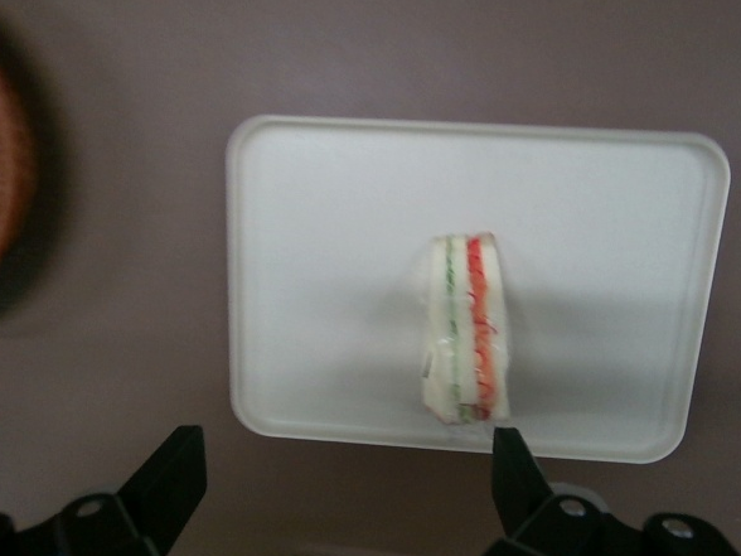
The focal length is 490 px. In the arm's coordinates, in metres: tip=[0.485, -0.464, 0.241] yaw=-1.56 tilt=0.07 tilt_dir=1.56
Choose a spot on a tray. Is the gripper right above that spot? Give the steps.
Tray: at (324, 246)
Spot straight below the gripper: (392, 292)
Gap right in the image ≈ -0.055 m
Gap up in the image ≈ 0.039 m
Image right, in the arm's axes = (cos(yaw), sin(yaw)) = (cos(-1.56), sin(-1.56)) = (0.011, -1.000)
Image up, in the arm's axes = (-sin(yaw), cos(yaw)) = (1.000, 0.011)
Move = gap right * image right + gap up * image up = -0.055 * (0.011, -1.000) + 0.039 * (1.000, 0.011) = (0.038, 0.055) m
New position = tip + move = (0.485, -0.464) + (0.038, 0.055) = (0.523, -0.409) m
Distance to move = sqrt(0.038^2 + 0.055^2) = 0.067 m
Lined up (within 0.02 m)? 0.067 >= 0.02, so no
